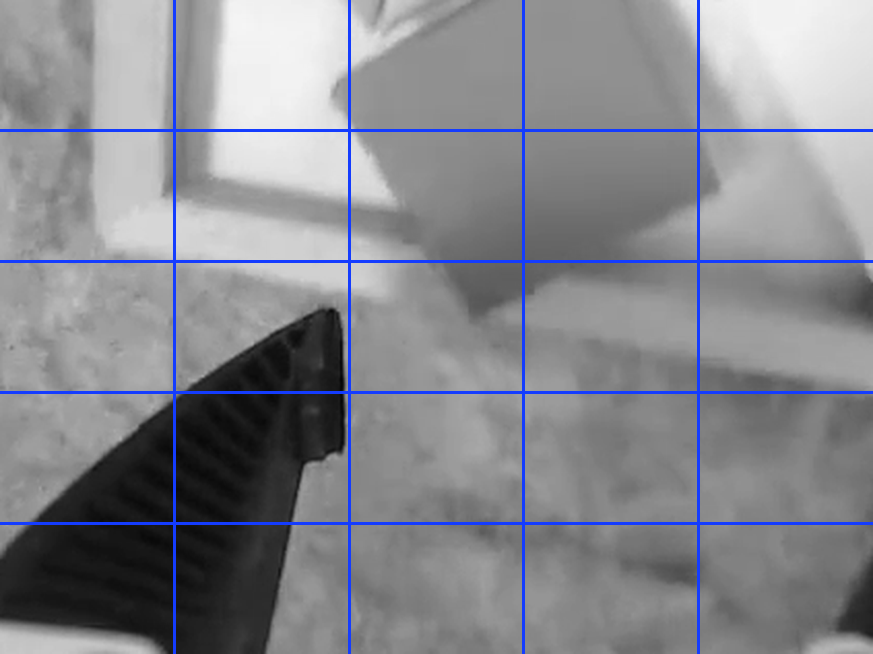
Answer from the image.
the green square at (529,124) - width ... 0.038 m
